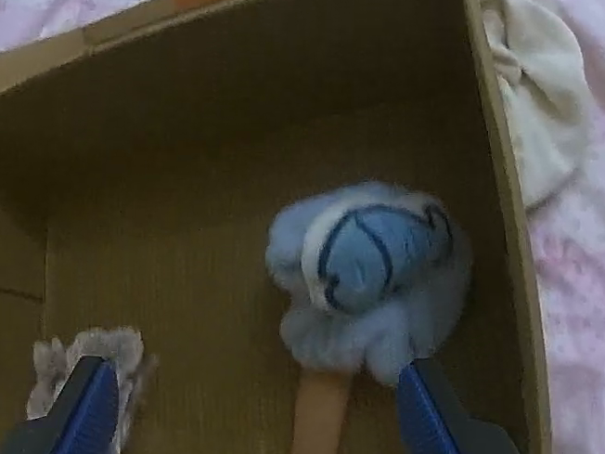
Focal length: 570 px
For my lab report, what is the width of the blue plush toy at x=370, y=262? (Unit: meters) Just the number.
0.084

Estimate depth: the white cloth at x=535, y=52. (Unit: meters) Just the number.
0.283

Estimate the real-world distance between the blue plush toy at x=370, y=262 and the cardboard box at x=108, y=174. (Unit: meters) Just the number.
0.203

